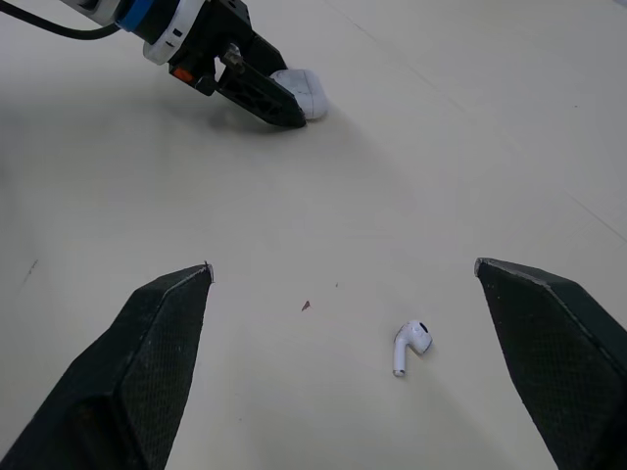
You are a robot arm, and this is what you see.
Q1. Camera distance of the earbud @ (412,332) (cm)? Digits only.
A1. 21.0

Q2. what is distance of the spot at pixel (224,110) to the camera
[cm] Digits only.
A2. 32.4

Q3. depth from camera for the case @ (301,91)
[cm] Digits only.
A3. 31.6

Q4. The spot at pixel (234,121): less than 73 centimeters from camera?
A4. Yes.

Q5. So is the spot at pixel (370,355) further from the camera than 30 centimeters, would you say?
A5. No.

